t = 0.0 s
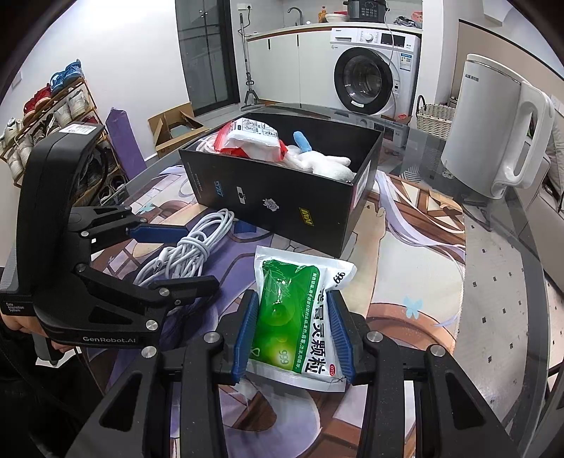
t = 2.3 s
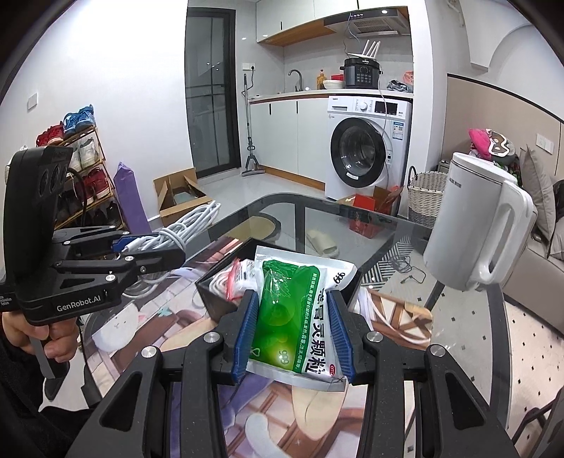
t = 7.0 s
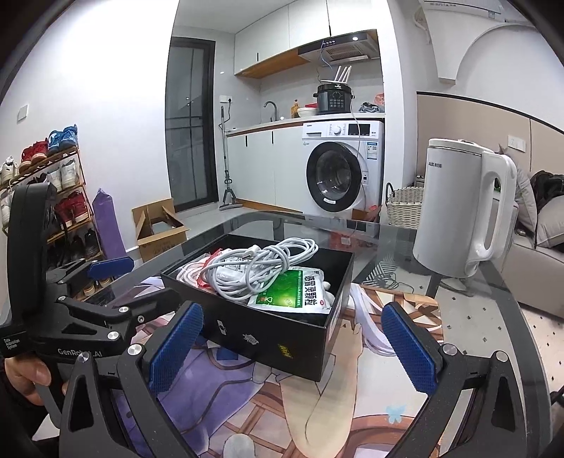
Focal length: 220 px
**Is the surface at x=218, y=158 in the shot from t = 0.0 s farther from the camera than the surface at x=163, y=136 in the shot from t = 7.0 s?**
No

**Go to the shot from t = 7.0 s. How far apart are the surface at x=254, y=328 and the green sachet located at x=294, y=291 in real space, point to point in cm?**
5.5cm

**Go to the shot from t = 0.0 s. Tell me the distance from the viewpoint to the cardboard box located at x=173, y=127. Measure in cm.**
110.2cm

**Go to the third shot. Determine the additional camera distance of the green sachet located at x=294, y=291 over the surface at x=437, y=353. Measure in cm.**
13.9cm

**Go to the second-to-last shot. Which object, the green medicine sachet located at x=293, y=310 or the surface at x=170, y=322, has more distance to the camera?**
The surface at x=170, y=322

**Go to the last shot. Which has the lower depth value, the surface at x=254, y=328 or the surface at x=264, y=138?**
The surface at x=254, y=328

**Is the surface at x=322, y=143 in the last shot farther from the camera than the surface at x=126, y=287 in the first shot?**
Yes

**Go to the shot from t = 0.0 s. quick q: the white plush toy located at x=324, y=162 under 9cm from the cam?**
No

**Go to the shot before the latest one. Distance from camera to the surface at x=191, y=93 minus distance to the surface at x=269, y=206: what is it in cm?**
97.4cm

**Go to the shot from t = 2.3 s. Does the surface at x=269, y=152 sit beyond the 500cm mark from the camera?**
No

